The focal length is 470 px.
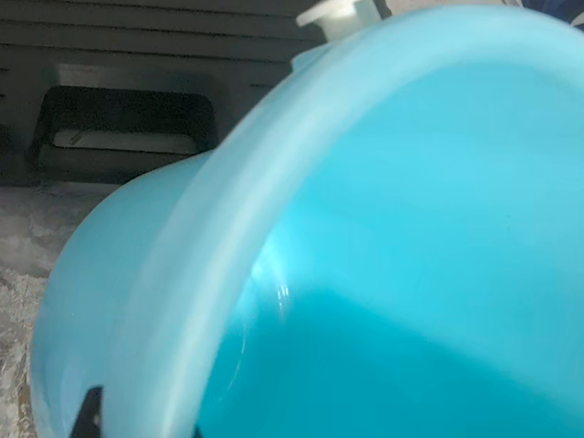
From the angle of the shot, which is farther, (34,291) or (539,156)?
(34,291)

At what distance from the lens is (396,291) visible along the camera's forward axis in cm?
18.6

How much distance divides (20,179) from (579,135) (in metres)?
0.27

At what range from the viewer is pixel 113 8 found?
0.896 ft

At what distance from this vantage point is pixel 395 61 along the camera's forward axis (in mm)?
80

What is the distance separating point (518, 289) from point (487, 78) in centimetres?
7.3

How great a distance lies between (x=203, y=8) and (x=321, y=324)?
7.88 inches

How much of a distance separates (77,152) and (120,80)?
0.167 ft

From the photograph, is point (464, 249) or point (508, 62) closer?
point (508, 62)

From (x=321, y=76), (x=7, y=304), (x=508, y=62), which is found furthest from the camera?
(x=7, y=304)

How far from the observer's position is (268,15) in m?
0.31

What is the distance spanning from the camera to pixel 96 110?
281 millimetres

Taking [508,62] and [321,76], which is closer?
[321,76]

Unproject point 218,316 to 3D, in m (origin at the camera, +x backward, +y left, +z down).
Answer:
(-0.070, 0.011, 0.013)

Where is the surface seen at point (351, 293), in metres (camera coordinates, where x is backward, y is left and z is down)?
(-0.198, -0.019, 0.025)

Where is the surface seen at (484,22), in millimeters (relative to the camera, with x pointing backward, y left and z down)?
(-90, -31, -31)

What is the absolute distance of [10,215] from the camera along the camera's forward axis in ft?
0.95

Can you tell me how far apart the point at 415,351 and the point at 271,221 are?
0.413ft

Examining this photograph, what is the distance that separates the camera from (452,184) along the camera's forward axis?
147 millimetres

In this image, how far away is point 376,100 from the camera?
0.261 feet

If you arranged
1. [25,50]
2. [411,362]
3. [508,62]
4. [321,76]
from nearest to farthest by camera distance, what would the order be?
[321,76] < [508,62] < [411,362] < [25,50]

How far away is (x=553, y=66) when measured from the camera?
0.10 meters
